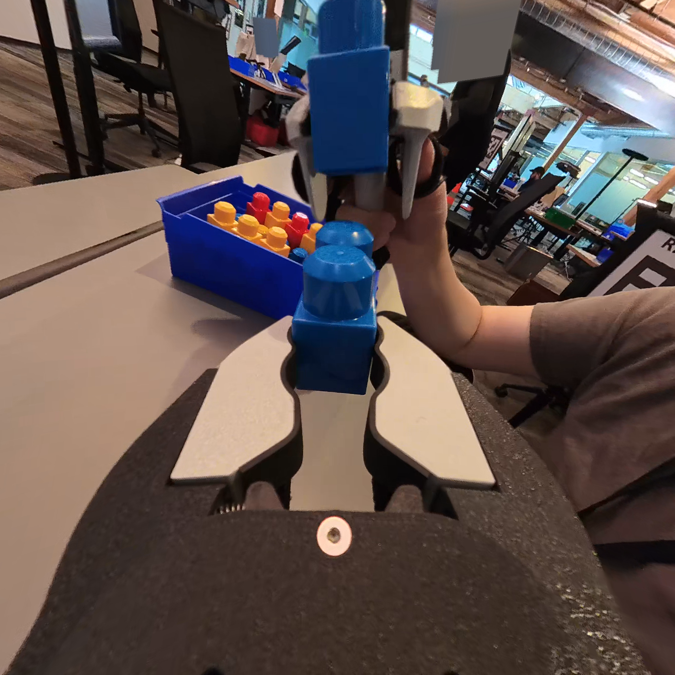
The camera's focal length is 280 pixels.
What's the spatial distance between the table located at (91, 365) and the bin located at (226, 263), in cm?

Somewhere around 17.5 cm.

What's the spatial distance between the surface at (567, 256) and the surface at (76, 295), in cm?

Somewhere around 650.8 cm.

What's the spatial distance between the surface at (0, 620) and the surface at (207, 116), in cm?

Somewhere around 145.1 cm.

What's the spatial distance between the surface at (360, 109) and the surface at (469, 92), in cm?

Somewhere around 219.6 cm.

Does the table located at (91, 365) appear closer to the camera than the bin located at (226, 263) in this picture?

Yep

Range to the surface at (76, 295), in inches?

It's about 12.3 in away.

